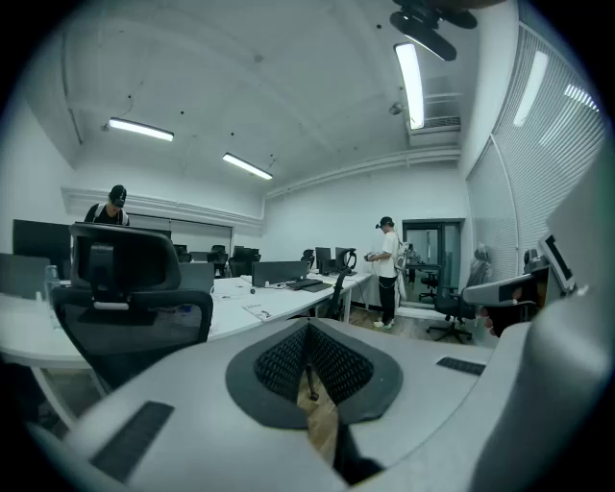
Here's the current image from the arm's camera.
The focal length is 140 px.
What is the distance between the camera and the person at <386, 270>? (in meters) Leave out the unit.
1.92
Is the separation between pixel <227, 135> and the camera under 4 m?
yes
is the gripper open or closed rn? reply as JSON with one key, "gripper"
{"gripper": "closed"}
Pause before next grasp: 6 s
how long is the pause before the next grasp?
6 s
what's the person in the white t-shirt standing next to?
They're standing next to the end of a white desk.
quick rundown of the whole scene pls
It's a wide fisheye view of an office with white walls, strip lights on the ceiling and rows of white desks with black monitors and office chairs. Two people in dark caps are standing, one at the left behind a chair and one right of center in a white t-shirt. The black textured fingers of the gripper are in the foreground, and there are blinds along the right side.
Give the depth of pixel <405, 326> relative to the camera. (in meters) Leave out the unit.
1.90
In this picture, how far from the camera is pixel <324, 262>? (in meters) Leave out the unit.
2.26
